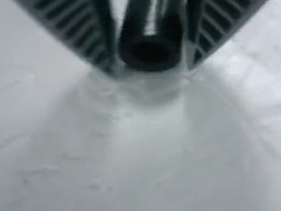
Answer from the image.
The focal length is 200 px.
What depth would a depth sensor at the camera report for the spot at (x=239, y=81)?
(A) 21.5 cm
(B) 11.6 cm
(B) 11.6 cm
What depth would a depth sensor at the camera report for the spot at (x=248, y=52)?
(A) 21.4 cm
(B) 42.2 cm
(C) 10.9 cm
(C) 10.9 cm
What depth would a depth sensor at the camera report for the spot at (x=217, y=82)?
(A) 25.7 cm
(B) 11.7 cm
(B) 11.7 cm
What depth would a depth sensor at the camera report for the spot at (x=207, y=103)?
(A) 27.5 cm
(B) 18.4 cm
(C) 12.3 cm
(D) 8.2 cm
(C) 12.3 cm
What depth would a depth sensor at the camera report for the spot at (x=196, y=75)?
(A) 48.9 cm
(B) 100.3 cm
(C) 23.9 cm
(D) 11.7 cm
(D) 11.7 cm
What depth would a depth sensor at the camera report for the spot at (x=238, y=97)?
(A) 17.5 cm
(B) 12.0 cm
(C) 25.6 cm
(B) 12.0 cm
Could you tell me how far apart the spot at (x=239, y=81) and the spot at (x=207, y=103) really are?
(A) 2.2 cm
(B) 4.7 cm
(A) 2.2 cm
